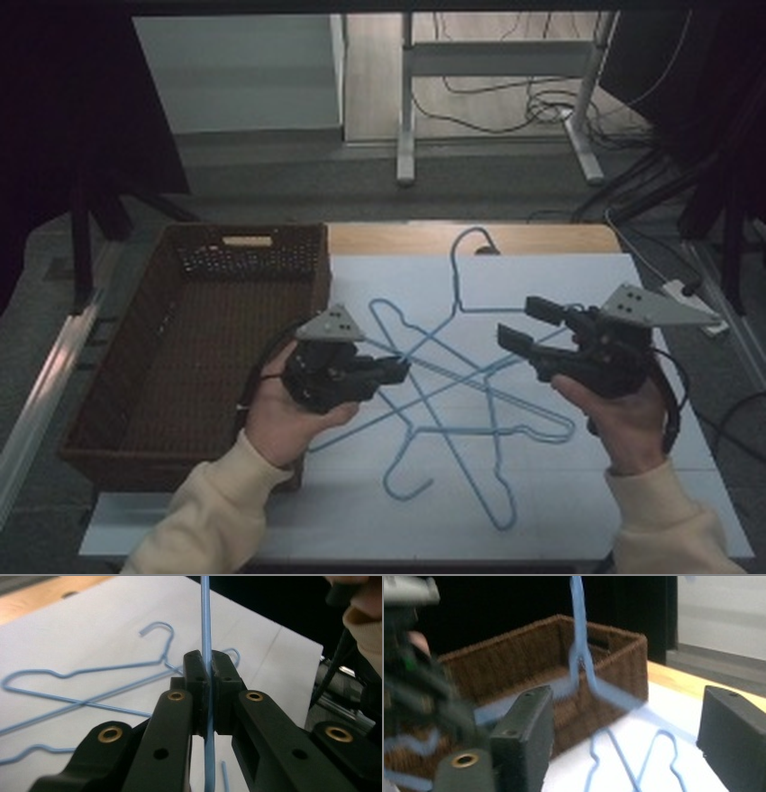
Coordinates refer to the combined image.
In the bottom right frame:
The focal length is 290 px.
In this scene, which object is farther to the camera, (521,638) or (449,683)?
(521,638)

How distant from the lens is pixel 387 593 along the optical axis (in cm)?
20.4

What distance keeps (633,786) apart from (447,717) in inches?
9.73

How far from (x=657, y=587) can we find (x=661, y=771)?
111.2cm

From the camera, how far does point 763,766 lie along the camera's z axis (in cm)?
6.7

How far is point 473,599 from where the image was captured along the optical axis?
88.3cm

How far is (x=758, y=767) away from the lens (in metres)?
0.068

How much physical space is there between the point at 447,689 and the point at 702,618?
1.900m

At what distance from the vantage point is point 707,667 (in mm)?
1803

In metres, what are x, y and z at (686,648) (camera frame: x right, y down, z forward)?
(0.802, -0.251, 2.001)

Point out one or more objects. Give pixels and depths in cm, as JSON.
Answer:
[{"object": "brown wicker basket", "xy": [612, 659], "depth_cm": 42.0}]

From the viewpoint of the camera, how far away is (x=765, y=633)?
1542 mm

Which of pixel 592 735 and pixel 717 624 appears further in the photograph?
pixel 717 624

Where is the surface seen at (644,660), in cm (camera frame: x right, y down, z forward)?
(11.3, -3.7, 45.8)

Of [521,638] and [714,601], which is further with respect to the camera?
[714,601]

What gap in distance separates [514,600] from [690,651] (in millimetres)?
1440

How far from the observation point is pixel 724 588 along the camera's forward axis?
1.630 metres

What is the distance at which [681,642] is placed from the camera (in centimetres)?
202.5
